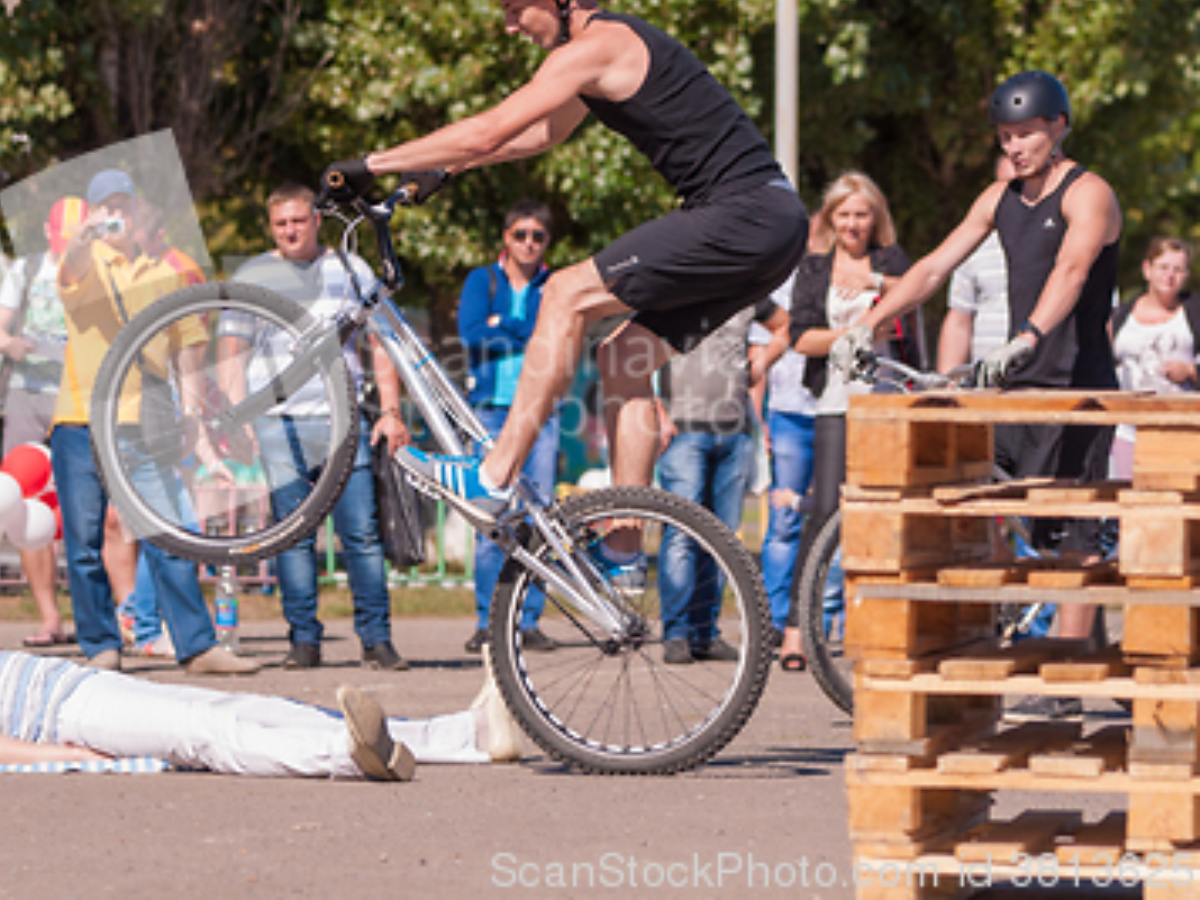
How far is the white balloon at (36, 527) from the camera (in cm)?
2395.1
